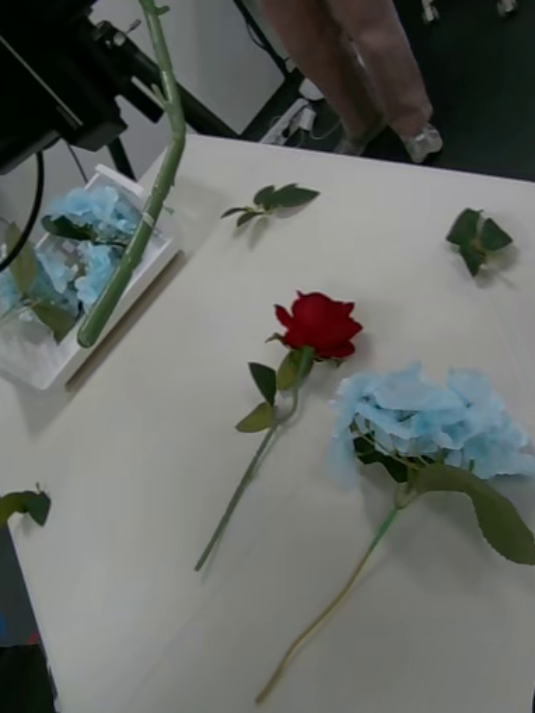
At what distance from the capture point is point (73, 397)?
900 mm

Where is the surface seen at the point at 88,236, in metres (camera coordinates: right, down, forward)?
(-0.319, -0.215, 1.004)

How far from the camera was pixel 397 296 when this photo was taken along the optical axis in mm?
584

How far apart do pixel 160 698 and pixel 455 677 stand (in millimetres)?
284

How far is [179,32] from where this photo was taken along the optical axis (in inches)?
99.38

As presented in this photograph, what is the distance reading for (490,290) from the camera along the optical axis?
0.513m

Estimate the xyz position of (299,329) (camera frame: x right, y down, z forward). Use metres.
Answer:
(0.032, -0.026, 0.554)

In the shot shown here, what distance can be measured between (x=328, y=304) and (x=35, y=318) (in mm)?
736

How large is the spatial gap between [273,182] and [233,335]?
28.7 cm

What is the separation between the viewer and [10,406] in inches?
40.53

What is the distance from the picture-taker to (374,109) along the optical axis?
77.01 inches

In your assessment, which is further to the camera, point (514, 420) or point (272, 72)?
point (272, 72)

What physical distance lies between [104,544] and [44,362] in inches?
17.87

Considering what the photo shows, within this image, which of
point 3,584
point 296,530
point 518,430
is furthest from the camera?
point 3,584

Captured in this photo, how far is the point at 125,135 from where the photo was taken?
2.584 m

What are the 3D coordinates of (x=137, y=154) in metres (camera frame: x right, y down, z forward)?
(-0.609, -0.949, 2.658)

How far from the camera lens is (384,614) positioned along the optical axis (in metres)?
0.412

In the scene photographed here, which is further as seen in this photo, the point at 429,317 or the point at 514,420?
the point at 429,317

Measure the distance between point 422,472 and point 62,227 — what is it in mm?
829

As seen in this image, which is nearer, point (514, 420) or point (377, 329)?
point (514, 420)

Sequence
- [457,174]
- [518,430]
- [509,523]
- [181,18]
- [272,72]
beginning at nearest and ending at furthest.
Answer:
[509,523], [518,430], [457,174], [181,18], [272,72]

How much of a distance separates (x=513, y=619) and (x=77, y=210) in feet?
2.957

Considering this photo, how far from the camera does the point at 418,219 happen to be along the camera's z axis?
2.054 ft
